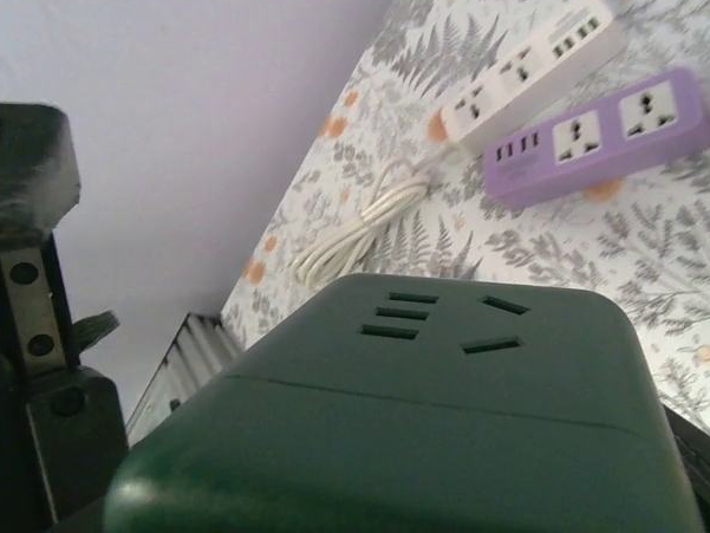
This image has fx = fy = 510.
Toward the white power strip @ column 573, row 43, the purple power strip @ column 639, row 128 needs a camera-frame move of 3 cm to the left, 8 cm up and 5 cm forward.
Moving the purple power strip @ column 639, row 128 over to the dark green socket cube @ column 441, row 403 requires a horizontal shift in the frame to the left.
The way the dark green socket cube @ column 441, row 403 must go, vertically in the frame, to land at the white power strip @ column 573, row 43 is up.
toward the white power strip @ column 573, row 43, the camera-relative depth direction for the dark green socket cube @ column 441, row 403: farther
